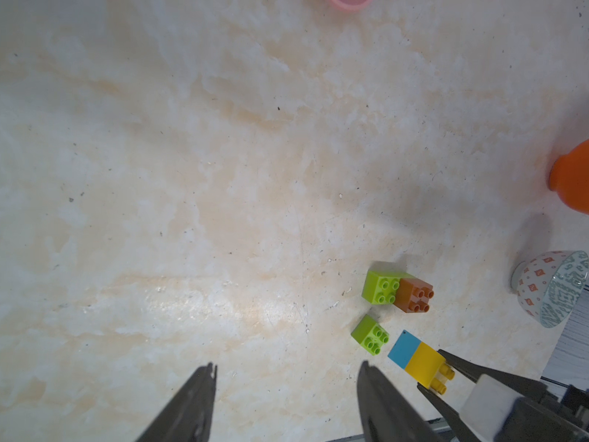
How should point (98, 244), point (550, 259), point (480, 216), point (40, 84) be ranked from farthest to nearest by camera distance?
point (550, 259) → point (480, 216) → point (98, 244) → point (40, 84)

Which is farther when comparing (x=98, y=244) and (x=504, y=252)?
(x=504, y=252)

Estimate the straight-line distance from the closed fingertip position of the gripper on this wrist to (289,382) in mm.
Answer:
219

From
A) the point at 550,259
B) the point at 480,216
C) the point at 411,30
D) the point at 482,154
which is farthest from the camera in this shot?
the point at 550,259

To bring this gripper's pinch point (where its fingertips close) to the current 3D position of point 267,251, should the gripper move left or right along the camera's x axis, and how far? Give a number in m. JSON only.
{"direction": "left", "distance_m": 0.020}

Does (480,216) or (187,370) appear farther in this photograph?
(480,216)

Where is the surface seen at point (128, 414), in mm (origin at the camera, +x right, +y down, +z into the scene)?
(-151, 164, 207)

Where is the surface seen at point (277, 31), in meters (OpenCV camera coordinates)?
(-0.014, -0.137, 0.197)

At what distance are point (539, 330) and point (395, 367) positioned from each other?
0.391 m

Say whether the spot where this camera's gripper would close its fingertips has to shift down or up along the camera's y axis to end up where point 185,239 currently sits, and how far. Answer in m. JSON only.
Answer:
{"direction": "up", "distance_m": 0.040}

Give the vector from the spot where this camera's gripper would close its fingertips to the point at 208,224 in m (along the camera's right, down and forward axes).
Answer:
(-0.067, -0.051, 0.111)

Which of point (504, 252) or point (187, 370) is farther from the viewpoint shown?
point (504, 252)

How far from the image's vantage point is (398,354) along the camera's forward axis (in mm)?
244

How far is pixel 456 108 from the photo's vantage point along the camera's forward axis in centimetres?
29.4

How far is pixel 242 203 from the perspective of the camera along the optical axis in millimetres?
213

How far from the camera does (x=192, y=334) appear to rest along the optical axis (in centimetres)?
21.7

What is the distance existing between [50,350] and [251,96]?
241mm

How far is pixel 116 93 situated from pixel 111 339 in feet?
0.575

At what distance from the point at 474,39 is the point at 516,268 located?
33.8 cm

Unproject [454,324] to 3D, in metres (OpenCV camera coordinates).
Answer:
(0.244, 0.149, 0.389)

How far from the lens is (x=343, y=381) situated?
313 millimetres

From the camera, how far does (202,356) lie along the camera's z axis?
0.226 metres

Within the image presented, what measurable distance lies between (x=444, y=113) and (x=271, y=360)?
1.035 ft

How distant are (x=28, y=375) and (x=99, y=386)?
0.160ft

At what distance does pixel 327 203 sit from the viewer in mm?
249

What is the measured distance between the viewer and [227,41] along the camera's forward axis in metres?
0.184

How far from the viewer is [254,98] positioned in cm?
20.0
